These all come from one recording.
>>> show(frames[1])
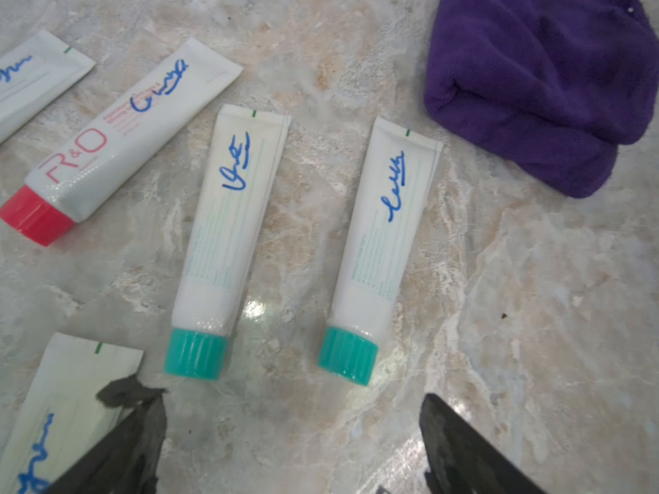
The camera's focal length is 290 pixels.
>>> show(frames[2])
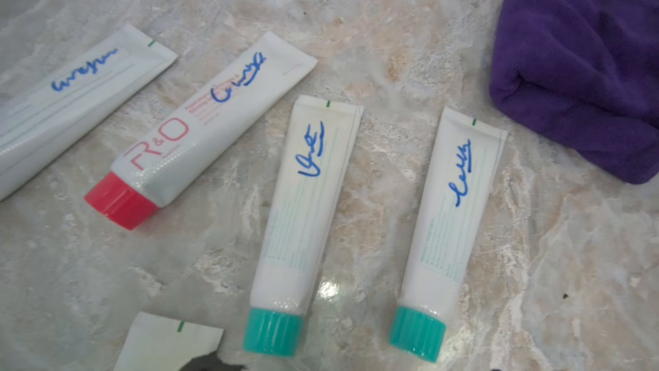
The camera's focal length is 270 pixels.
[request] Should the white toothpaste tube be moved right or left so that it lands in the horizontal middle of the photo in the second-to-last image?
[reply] right
